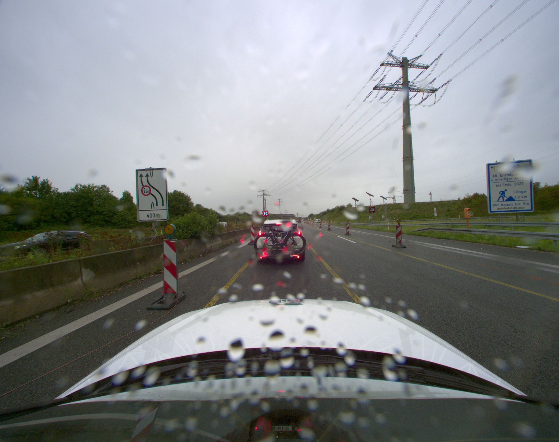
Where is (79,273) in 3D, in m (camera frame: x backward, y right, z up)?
(-4.29, -4.17, -1.09)

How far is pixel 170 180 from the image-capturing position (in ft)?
26.8

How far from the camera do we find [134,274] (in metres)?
5.42

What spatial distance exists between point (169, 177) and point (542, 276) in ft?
38.6

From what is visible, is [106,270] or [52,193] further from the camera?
[52,193]

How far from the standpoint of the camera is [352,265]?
688 cm

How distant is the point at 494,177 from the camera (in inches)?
687

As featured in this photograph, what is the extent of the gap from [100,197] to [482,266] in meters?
70.5

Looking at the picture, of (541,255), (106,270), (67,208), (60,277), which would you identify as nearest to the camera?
(60,277)

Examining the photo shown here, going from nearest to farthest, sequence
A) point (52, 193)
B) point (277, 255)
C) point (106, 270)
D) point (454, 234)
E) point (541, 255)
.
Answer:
point (106, 270) < point (277, 255) < point (541, 255) < point (454, 234) < point (52, 193)

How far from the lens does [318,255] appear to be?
8844 mm

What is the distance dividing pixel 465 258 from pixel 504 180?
1574 cm

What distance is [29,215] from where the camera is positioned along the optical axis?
40.7 metres

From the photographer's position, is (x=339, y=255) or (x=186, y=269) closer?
(x=186, y=269)

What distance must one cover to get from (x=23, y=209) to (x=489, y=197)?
7104 centimetres

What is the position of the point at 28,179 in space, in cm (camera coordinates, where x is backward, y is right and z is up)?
(-4761, -5811, 912)

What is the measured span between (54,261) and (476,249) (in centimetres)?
1459

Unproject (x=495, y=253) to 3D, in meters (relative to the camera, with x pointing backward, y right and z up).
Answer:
(-8.50, 8.60, -1.36)

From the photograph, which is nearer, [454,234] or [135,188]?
[135,188]

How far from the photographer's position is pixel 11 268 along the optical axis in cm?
358

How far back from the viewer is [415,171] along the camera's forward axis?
7569 centimetres

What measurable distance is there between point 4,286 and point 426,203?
72.2 metres

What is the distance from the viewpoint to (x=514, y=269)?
5.92m
